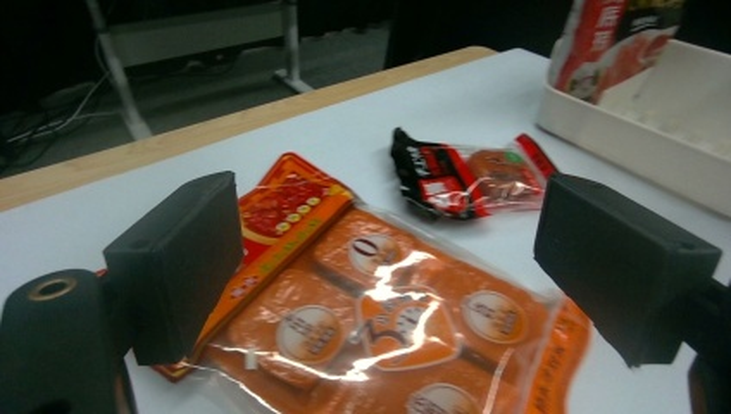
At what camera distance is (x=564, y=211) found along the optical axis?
0.286 ft

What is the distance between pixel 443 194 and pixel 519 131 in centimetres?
17.0

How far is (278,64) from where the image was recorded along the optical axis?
207.3cm

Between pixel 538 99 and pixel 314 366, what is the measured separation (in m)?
0.447

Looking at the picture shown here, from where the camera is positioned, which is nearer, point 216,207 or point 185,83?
point 216,207

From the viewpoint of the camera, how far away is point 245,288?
22.5 centimetres

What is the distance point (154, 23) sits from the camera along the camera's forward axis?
1.397 m

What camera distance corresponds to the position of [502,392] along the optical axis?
0.623 ft

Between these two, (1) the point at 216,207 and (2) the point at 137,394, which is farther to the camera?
(2) the point at 137,394

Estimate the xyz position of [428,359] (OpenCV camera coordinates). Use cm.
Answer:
(3.2, 7.8, 19.1)

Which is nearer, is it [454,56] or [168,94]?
[454,56]

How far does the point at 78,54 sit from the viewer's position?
1617mm

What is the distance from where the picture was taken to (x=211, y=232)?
80mm

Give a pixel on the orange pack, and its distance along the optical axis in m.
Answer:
(388,330), 0.203 m

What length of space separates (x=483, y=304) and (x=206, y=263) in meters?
0.181

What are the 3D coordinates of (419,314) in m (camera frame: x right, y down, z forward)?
(0.031, 0.061, 0.212)

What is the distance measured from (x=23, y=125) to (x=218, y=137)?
1674 millimetres

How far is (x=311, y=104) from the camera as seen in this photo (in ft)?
1.524
